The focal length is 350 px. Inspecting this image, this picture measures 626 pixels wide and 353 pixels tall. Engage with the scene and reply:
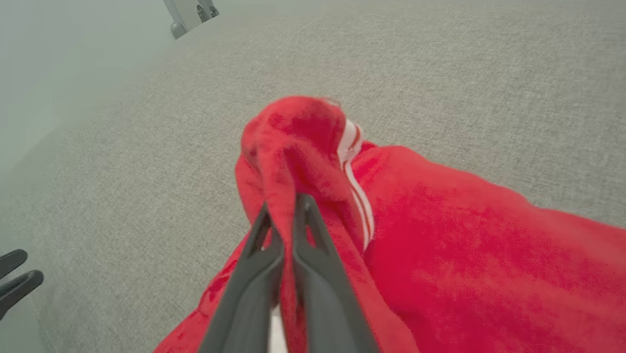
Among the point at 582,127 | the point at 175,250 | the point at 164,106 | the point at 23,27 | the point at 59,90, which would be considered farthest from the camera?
the point at 59,90

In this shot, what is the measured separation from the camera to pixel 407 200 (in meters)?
0.15

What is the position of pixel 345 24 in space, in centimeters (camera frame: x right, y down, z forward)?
(3.4, -16.0, 36.9)

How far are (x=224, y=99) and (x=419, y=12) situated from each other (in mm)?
208

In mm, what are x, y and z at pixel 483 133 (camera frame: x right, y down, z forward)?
(98, -25, 209)

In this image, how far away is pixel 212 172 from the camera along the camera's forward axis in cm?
25.8

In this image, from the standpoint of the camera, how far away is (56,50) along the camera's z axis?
0.77 m

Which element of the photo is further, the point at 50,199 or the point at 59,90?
the point at 59,90

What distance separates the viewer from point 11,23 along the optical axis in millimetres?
688

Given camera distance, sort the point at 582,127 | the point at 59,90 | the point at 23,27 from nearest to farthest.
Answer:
the point at 582,127 < the point at 23,27 < the point at 59,90

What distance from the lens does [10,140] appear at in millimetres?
738

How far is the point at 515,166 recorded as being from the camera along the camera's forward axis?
0.19 metres

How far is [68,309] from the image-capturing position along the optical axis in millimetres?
229

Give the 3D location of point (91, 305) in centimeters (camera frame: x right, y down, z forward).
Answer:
(-15.3, 9.0, 22.2)

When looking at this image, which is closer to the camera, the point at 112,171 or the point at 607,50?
the point at 607,50

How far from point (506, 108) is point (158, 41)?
103.3 centimetres

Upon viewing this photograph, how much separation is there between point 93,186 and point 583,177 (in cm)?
35.8

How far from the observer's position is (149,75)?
44.6 cm

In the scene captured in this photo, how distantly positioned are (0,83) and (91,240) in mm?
739

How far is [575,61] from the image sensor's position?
0.23 m

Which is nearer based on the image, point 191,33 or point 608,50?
point 608,50

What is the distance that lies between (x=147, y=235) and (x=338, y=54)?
228 millimetres

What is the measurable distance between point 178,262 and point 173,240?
20mm
